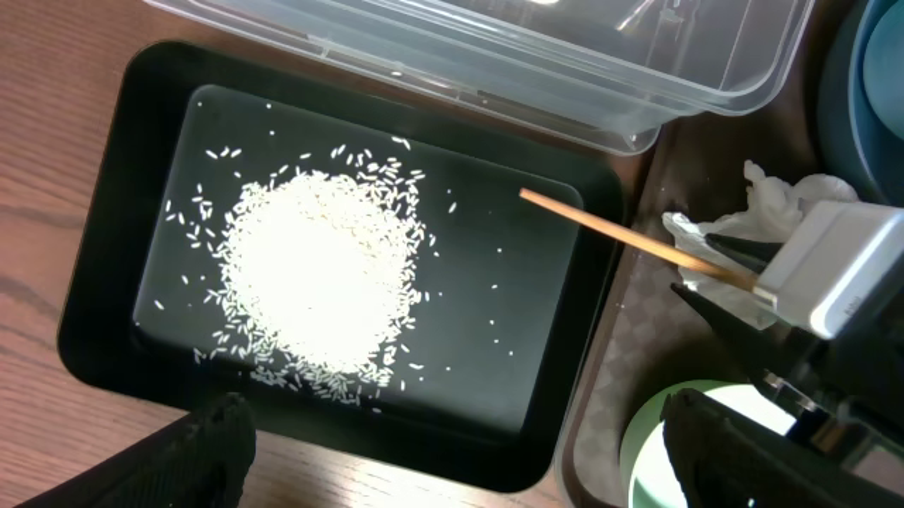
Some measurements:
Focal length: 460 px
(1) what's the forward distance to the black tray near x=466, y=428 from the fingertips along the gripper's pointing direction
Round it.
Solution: Roughly 0.14 m ahead of the tips.
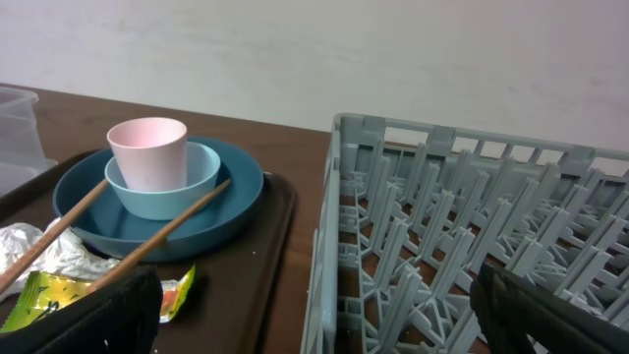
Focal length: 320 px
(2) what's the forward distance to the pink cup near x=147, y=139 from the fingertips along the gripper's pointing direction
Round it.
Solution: Roughly 0.26 m ahead of the tips.
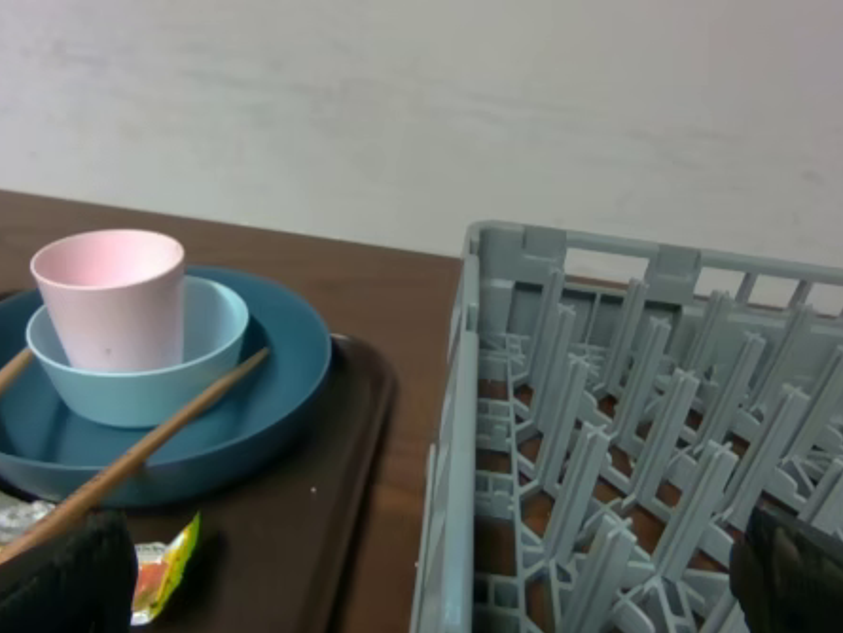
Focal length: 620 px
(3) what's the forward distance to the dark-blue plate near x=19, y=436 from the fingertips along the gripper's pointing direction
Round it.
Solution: Roughly 0.20 m ahead of the tips.
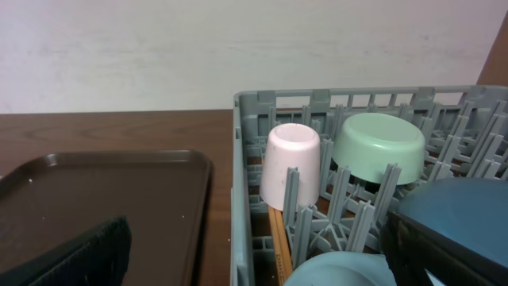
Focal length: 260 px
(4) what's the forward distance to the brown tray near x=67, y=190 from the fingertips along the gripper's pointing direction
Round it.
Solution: Roughly 0.23 m ahead of the tips.
